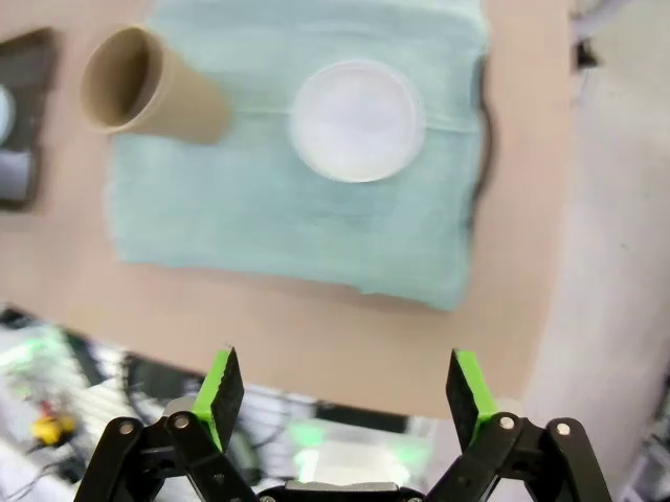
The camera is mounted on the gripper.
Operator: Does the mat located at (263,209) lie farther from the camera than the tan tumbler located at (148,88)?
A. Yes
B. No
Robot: A
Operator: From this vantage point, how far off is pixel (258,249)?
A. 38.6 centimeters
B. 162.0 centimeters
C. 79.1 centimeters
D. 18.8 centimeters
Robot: A
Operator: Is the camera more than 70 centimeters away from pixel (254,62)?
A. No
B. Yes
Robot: A
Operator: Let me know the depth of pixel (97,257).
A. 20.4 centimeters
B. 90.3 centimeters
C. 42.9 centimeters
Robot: C
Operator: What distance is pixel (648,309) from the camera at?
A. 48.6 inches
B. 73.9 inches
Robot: A
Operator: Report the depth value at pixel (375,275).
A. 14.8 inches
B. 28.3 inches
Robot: A
